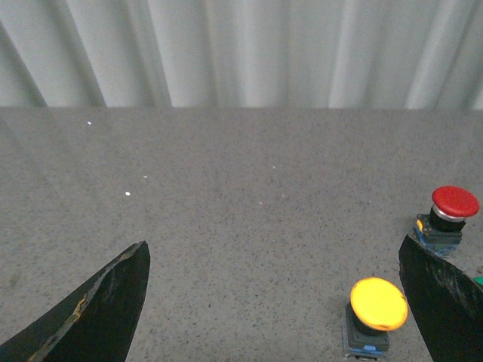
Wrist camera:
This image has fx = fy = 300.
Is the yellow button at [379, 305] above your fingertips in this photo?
No.
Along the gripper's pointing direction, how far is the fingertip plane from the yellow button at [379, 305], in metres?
Something like 0.063 m.
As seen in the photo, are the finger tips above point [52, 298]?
Yes.
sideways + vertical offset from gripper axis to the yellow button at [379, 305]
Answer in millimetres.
The gripper should go 89 mm right and 109 mm down.
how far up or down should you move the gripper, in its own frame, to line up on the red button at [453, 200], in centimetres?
In the gripper frame, the vertical correction needed to align with the red button at [453, 200] is 8.1 cm down.
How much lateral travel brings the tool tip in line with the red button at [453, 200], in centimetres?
Just about 19.0 cm right.
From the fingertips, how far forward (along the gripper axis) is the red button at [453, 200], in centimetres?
Still 15.6 cm.
